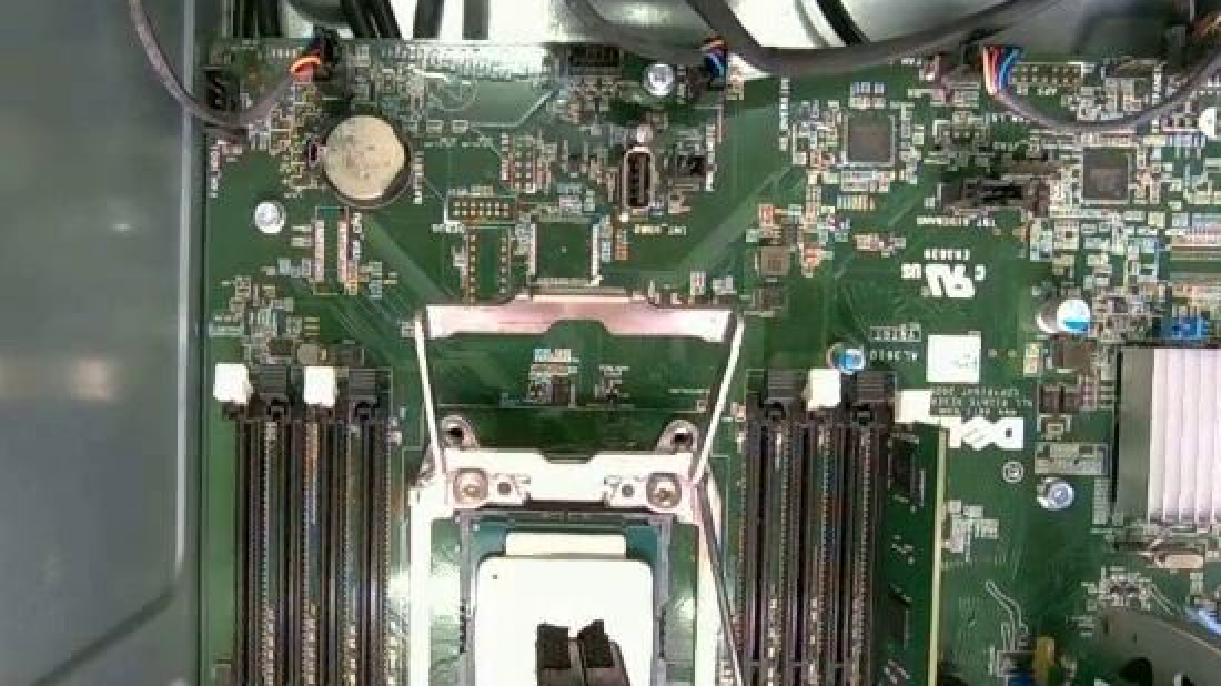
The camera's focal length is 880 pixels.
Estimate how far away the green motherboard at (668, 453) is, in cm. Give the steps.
True size ≈ 23.0 cm
Opposite edges: (205, 435), (1148, 472)
Size in the image = sqrt((1148 - 205)^2 + (472 - 435)^2) = 944 px
Depth = focal length * true size / size in the image = 880 * 23.0 / 944 = 21.4 cm
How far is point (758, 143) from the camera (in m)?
0.22
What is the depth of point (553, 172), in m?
0.22
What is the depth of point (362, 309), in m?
0.22
